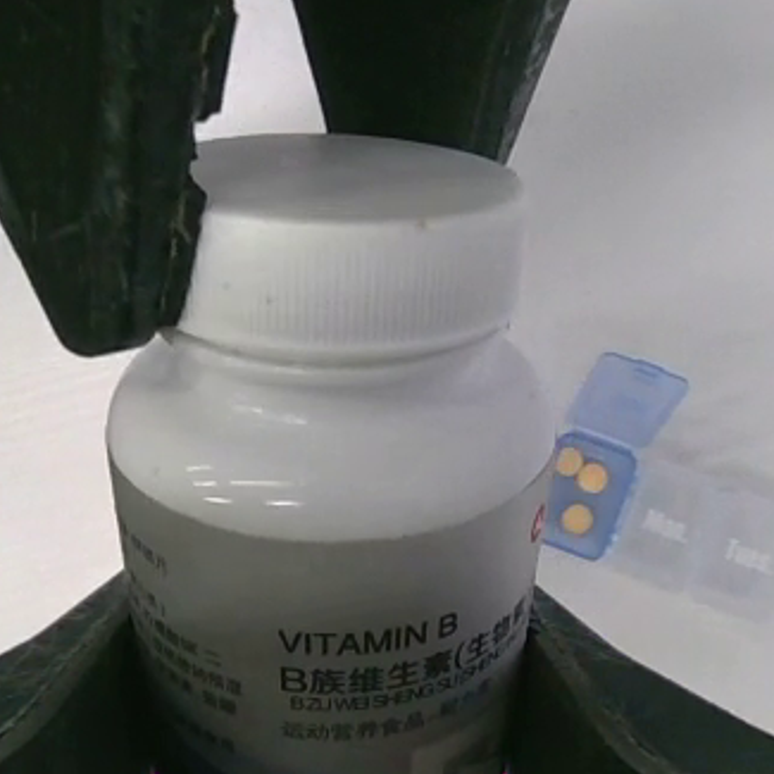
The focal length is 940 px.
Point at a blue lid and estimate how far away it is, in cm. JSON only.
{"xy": [627, 396], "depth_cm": 28.8}
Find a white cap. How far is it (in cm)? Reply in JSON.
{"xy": [348, 248], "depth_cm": 7.8}
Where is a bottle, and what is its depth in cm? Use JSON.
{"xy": [332, 439], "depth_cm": 8.4}
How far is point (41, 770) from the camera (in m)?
0.09
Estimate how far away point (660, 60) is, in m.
0.33
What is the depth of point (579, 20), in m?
0.33
